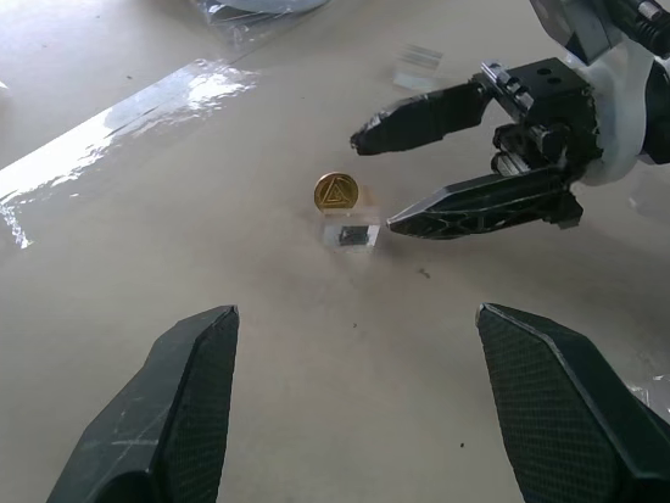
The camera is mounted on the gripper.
Camera-to-small shiny gold coin range? (Unit: centimetres) Leave out the unit. -> 25.8
For my lab report, what is the width of the small shiny gold coin? (Unit: centimetres) Leave out the unit. -> 2.4
